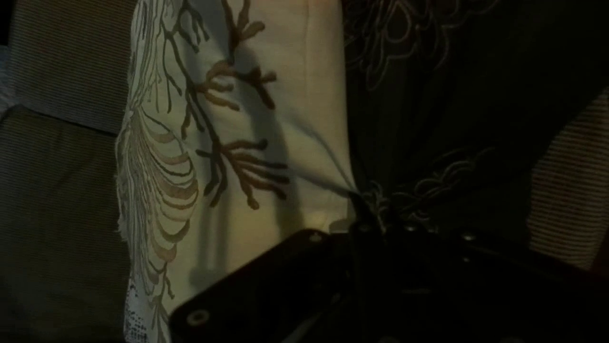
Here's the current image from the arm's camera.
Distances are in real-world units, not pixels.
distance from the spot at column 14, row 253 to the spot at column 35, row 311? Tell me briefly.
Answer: Straight line: 12.7 cm.
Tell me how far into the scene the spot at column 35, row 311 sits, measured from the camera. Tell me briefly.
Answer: It's roughly 70.3 cm from the lens.
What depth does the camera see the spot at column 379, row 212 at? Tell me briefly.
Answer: The spot at column 379, row 212 sits about 14.5 cm away.
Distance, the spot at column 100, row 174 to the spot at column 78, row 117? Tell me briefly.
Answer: That's roughly 11.0 cm.
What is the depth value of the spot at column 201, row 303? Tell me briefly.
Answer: It's roughly 9.0 cm from the lens.
